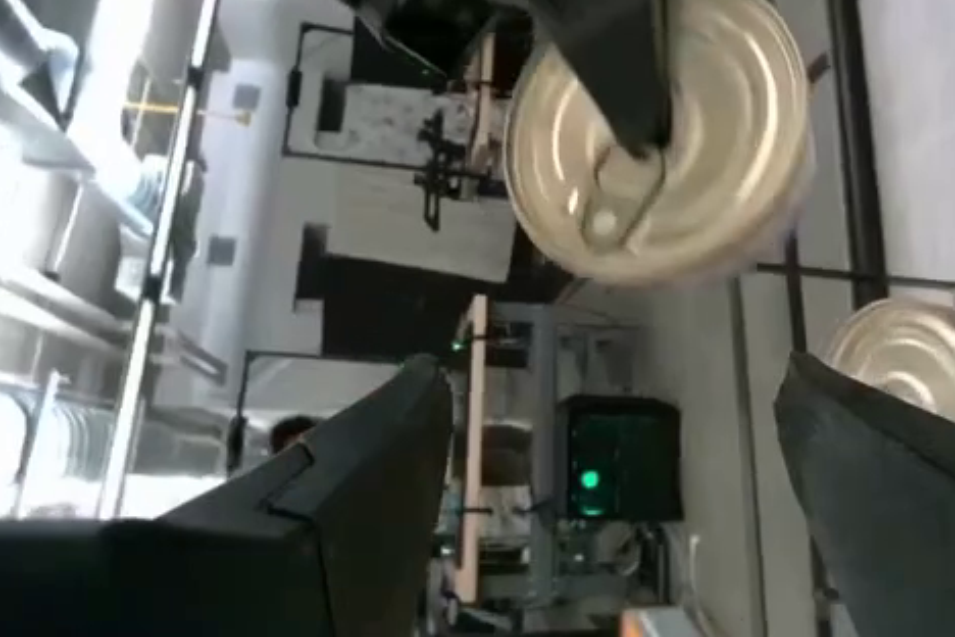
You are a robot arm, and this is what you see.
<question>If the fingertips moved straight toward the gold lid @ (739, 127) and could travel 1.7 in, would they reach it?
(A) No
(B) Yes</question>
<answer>A</answer>
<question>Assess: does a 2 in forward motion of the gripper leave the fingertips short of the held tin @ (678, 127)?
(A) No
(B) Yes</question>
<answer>B</answer>
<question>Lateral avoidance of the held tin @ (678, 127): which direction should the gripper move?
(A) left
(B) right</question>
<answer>A</answer>
